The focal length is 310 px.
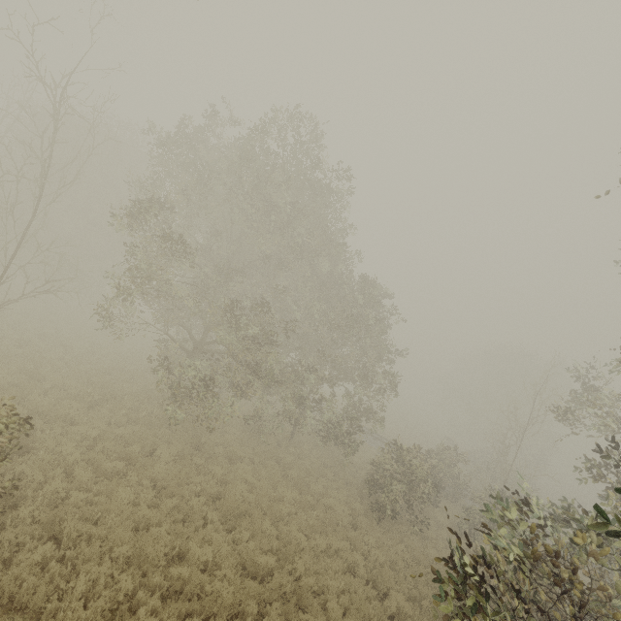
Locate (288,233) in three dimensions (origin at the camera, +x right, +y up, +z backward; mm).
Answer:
(-1102, 3893, -15672)

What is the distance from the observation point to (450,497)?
20.9 metres

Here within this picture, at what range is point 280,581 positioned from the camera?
29.1ft

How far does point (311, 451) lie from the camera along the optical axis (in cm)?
1936

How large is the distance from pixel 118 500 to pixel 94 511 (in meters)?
0.61

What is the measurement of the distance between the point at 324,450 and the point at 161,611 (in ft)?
47.9

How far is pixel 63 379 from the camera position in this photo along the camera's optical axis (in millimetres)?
14172

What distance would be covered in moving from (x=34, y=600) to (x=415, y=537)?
45.7ft

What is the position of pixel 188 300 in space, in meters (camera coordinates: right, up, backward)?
(-5.37, 0.45, -13.70)

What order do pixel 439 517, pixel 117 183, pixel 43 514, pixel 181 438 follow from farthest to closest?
pixel 117 183
pixel 439 517
pixel 181 438
pixel 43 514

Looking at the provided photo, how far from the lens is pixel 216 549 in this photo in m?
8.84

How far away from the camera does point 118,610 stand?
6.50m

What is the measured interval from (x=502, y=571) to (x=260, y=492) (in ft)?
28.3

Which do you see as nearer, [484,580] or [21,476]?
[484,580]

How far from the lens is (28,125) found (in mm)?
25562

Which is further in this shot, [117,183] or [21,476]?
[117,183]

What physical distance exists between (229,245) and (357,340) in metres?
8.54

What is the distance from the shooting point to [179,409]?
44.0ft

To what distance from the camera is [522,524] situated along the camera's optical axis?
565cm

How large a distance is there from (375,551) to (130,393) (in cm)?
1279

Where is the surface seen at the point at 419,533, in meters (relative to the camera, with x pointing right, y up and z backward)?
(5.35, -10.92, -15.23)

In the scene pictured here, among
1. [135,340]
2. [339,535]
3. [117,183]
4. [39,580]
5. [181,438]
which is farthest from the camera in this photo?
[117,183]

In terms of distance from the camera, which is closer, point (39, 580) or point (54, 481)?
point (39, 580)
